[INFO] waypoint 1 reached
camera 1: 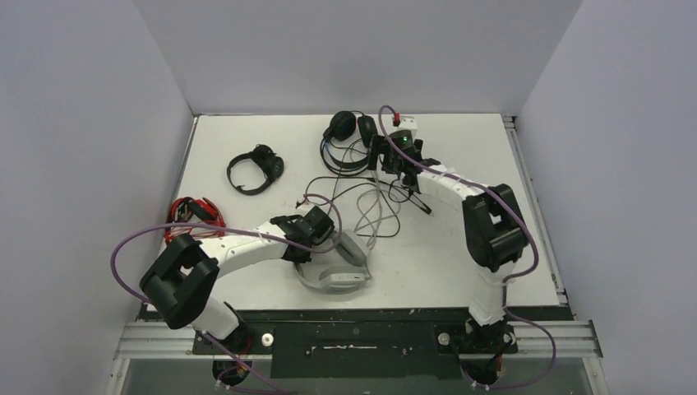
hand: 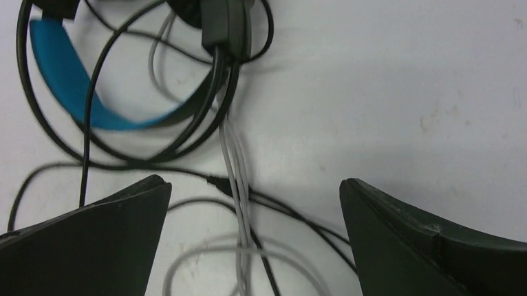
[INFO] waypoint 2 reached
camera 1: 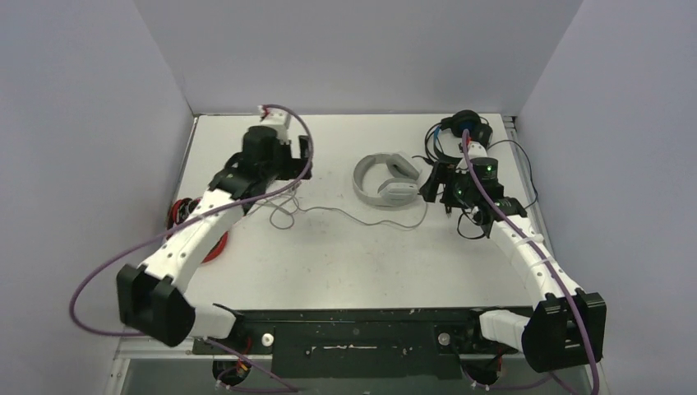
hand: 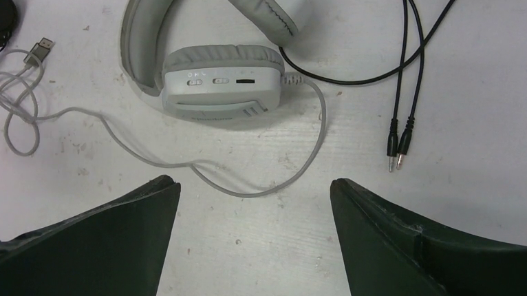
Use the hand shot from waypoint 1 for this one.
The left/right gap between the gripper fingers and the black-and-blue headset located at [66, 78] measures 0.15 meters left.
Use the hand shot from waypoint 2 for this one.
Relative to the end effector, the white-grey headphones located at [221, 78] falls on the left.
